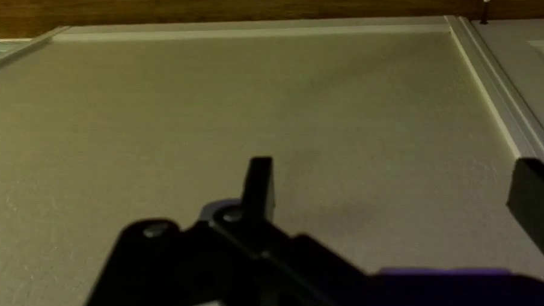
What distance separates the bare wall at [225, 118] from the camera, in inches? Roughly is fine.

35in.

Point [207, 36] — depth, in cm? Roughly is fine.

137cm.

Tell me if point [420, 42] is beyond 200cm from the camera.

No.

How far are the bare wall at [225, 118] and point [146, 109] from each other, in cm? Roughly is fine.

19cm.

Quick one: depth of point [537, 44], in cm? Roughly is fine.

106cm.

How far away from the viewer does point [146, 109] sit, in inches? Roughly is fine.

38in.

